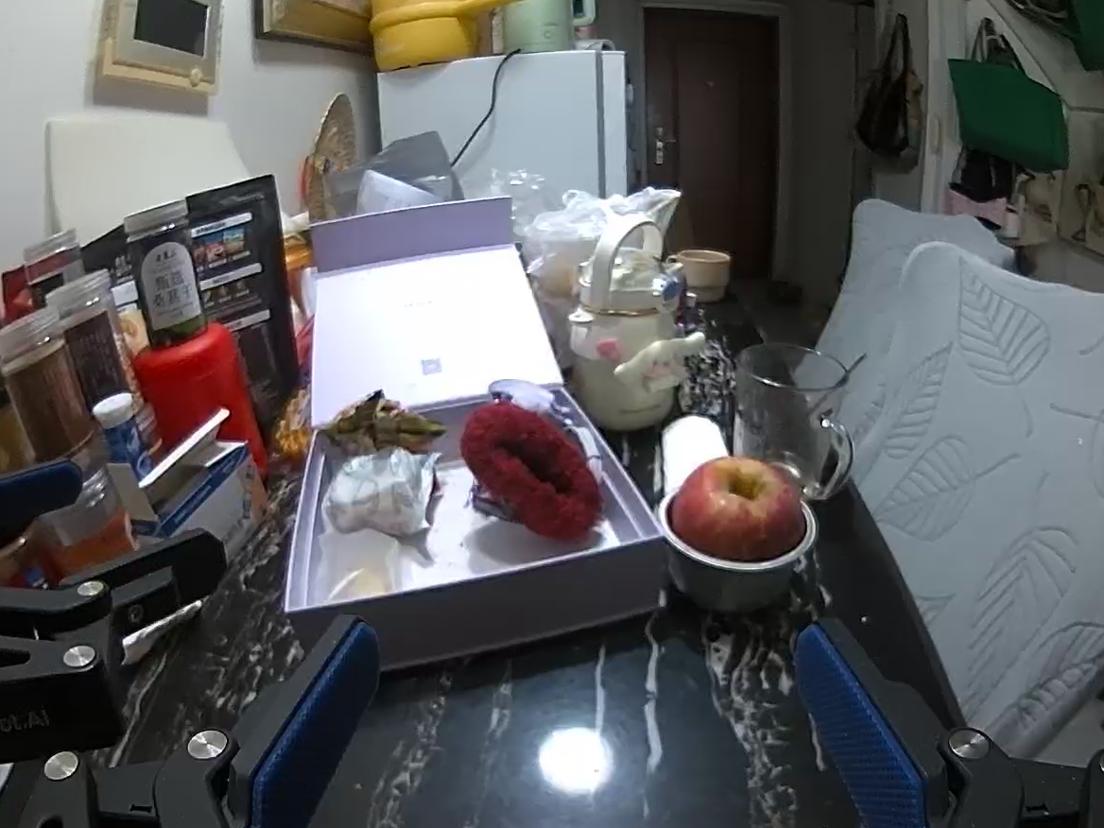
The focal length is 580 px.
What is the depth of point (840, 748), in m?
0.094
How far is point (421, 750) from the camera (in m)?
0.268
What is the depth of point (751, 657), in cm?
32.0
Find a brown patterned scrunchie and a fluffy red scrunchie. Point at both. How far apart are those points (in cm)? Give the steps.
Brown patterned scrunchie: pixel (384, 422), depth ≈ 41.0 cm
Fluffy red scrunchie: pixel (530, 470), depth ≈ 38.6 cm
Difference in the image plane ≈ 11.7 cm
Depth difference = 41.0 - 38.6 = 2.4 cm
Total distance = √(difference in the image plane² + depth difference²) = √(11.7² + 2.4²) = 11.9 cm
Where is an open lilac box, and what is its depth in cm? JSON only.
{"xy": [469, 616], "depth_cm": 31.4}
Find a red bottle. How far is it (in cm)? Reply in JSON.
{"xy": [199, 380], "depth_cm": 39.6}
